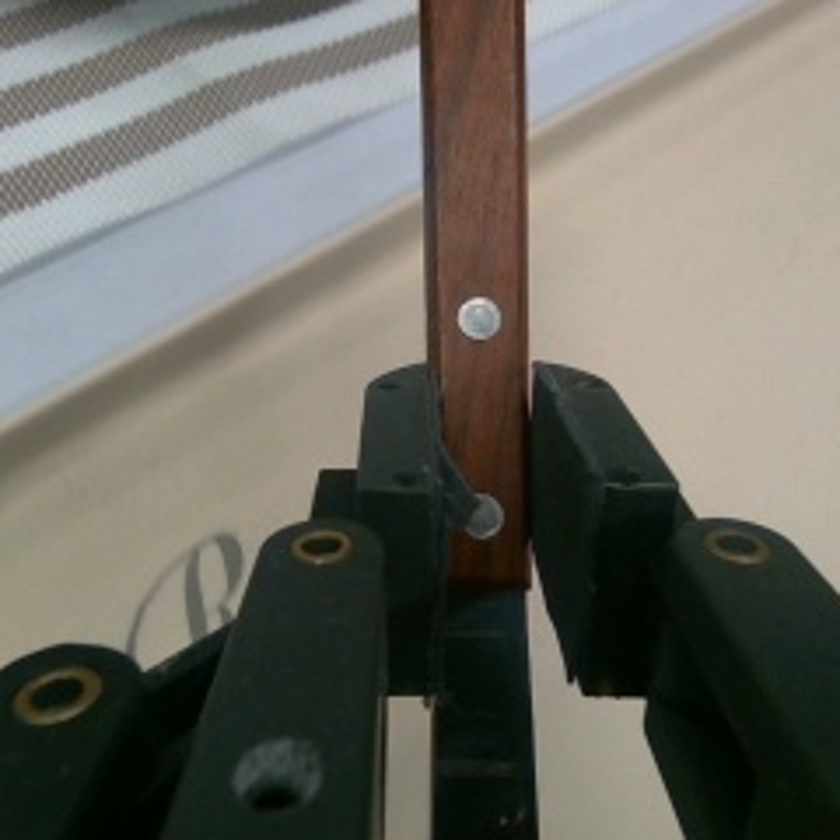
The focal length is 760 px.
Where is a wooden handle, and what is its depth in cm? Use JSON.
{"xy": [474, 257], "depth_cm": 9.8}
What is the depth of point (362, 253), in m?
0.171
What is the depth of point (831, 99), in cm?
23.7
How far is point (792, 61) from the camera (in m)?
0.241
